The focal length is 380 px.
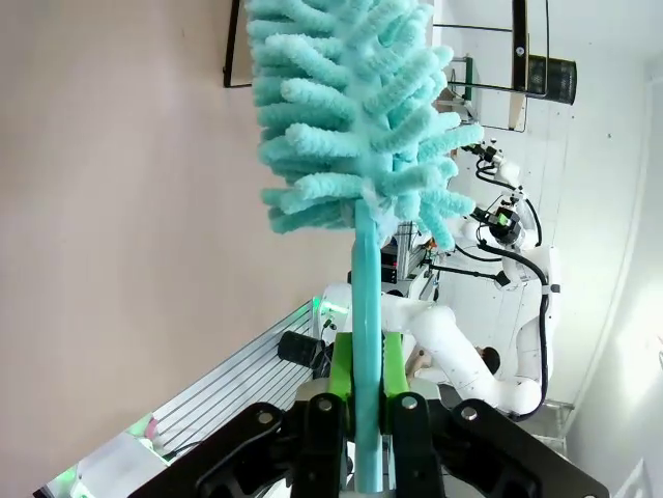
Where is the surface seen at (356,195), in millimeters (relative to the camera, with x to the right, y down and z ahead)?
(8, -19, 119)

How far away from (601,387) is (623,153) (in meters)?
2.217

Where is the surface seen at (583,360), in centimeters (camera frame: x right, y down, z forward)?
(264.3, 110.3, 322.2)

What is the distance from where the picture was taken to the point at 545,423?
332.7cm

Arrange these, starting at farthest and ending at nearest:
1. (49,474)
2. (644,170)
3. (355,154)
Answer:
(644,170) > (49,474) > (355,154)

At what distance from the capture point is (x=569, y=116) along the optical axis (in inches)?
110.15

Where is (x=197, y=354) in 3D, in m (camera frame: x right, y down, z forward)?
(-0.180, 0.131, 0.467)

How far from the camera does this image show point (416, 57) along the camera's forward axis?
107mm

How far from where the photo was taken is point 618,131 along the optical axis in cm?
258.1

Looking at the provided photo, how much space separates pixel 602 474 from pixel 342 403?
3.426 m

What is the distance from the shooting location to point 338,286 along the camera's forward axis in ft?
3.682

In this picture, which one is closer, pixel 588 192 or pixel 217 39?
pixel 217 39

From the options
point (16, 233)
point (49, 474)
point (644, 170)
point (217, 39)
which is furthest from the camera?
point (644, 170)

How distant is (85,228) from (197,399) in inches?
19.65

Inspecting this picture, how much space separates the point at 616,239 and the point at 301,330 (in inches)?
130.18

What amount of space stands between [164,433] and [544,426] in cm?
402.0

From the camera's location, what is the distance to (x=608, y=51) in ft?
7.837

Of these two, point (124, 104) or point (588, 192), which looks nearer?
point (124, 104)

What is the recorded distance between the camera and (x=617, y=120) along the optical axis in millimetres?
2560

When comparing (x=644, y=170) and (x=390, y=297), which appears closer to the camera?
(x=390, y=297)

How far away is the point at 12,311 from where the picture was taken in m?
0.230

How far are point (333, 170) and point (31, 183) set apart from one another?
270 mm

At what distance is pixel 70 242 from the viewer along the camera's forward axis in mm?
279
